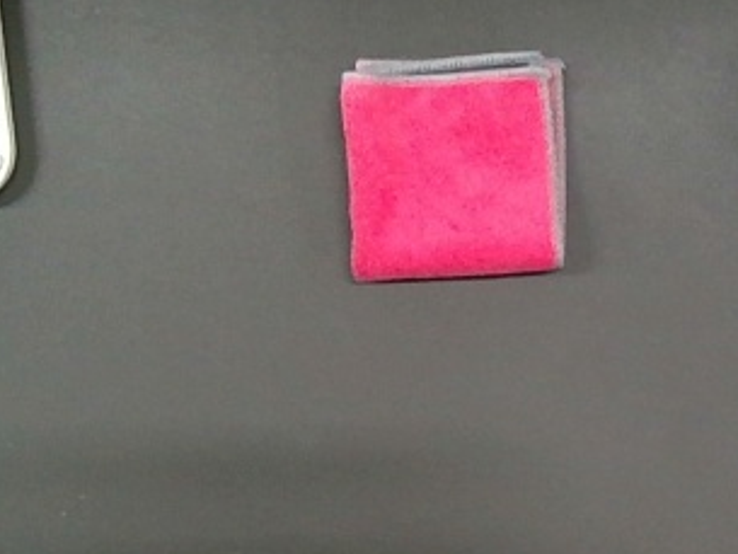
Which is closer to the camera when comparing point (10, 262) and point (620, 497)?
point (620, 497)

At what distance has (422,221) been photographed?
21.29 inches

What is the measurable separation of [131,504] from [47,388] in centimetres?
8.8

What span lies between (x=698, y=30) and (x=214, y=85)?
0.278 metres

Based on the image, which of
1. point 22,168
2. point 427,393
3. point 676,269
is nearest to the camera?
point 676,269

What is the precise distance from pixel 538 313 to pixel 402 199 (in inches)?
4.03

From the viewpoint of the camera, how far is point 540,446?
1.816ft

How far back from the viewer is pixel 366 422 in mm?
574

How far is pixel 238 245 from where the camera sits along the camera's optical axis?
22.90 inches

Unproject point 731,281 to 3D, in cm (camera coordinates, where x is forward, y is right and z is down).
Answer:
(52.4, 21.1, 0.1)

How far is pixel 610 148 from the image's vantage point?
532 millimetres

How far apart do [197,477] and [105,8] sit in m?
0.280

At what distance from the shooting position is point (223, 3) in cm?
57.2

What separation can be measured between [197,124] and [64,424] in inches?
8.02

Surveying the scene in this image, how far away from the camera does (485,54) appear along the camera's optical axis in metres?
0.543

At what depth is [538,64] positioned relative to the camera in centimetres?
52.9

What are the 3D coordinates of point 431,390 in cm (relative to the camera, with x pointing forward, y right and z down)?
(56.5, 3.8, 6.9)

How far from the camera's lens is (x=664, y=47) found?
523 millimetres

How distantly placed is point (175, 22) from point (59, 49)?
0.071 m

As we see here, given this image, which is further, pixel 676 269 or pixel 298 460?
pixel 298 460

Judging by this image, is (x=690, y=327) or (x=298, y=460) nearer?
(x=690, y=327)

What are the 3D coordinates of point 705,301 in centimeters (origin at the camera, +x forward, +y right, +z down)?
(52.7, 19.6, 1.3)

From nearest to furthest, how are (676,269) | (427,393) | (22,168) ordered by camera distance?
(676,269)
(427,393)
(22,168)
